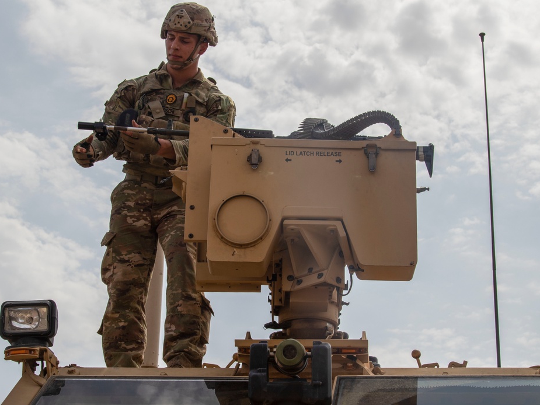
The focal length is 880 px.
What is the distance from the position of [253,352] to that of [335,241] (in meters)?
1.56

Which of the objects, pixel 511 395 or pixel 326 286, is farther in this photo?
pixel 326 286

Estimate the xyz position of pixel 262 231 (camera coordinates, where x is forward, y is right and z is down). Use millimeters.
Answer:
(4777, -41, 157)

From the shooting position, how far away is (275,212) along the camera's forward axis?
4.82m

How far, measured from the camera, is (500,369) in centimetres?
407

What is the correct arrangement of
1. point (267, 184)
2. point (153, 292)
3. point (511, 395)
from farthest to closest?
point (153, 292) → point (267, 184) → point (511, 395)

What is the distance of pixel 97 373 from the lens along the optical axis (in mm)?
4267

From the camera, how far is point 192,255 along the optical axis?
6.01m

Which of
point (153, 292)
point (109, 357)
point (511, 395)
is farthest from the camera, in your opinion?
point (153, 292)

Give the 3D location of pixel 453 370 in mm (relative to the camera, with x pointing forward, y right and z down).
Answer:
(4135, 863, 791)

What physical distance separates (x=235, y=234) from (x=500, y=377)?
5.31ft

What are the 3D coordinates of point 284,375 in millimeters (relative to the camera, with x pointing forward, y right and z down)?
(3584, 57, 707)

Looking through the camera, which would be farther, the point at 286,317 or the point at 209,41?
the point at 209,41

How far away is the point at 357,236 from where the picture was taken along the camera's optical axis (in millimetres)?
4826

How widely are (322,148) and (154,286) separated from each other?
9.48ft

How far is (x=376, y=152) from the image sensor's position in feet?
16.2

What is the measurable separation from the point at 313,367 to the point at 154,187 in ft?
11.0

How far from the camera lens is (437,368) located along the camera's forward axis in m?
4.15

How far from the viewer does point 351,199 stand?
16.0 ft

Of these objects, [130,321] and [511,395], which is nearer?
[511,395]

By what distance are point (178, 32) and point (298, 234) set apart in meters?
2.50

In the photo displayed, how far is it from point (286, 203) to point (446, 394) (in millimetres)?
1444

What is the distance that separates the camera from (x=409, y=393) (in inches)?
155
